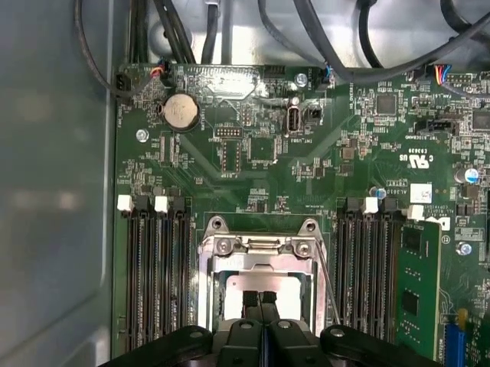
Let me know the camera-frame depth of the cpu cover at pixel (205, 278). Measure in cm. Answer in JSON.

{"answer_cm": 18.0}

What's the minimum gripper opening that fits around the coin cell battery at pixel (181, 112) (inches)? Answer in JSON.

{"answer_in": 0.8}

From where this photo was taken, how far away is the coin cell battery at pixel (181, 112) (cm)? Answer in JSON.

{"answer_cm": 17.6}

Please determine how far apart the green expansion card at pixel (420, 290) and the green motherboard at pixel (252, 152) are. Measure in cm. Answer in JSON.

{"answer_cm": 11.7}

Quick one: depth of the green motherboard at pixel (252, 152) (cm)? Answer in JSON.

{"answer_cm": 18.2}

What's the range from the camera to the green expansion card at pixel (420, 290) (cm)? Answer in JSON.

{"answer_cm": 15.6}

